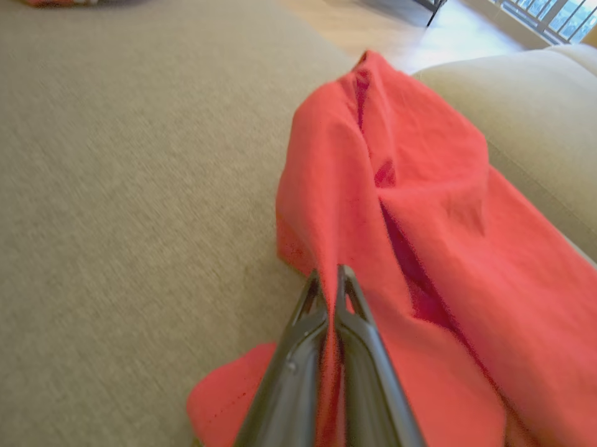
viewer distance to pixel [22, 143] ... 18 cm
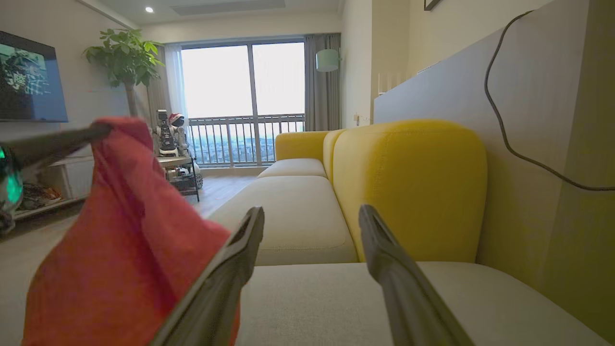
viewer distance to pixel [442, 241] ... 55 cm
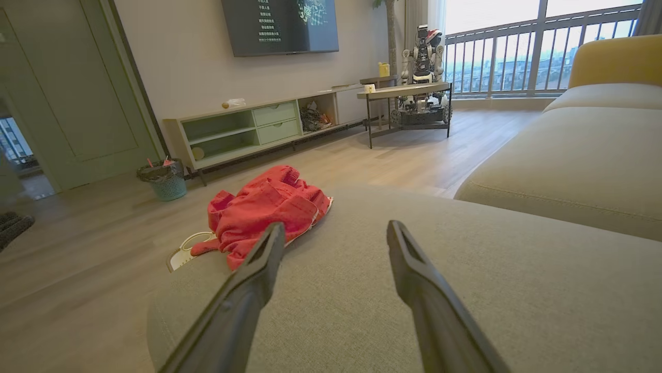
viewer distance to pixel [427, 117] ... 253 cm
